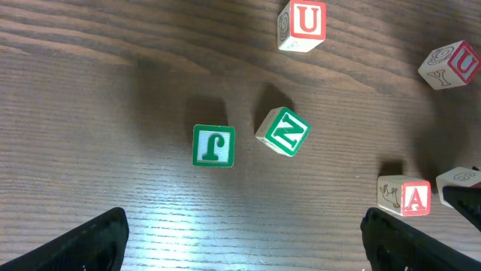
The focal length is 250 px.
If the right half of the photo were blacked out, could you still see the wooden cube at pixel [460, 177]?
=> No
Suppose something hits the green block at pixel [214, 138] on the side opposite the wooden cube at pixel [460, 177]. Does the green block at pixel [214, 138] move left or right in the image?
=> Right
